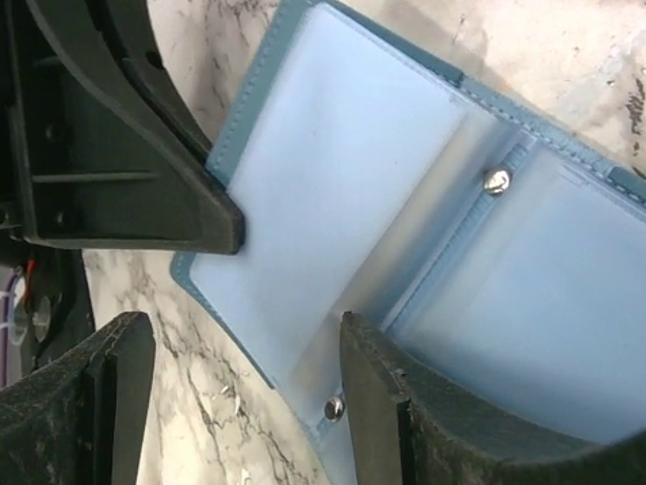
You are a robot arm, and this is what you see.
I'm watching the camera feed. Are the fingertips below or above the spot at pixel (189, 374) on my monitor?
above

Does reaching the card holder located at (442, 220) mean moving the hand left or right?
right

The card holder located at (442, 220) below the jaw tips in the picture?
no

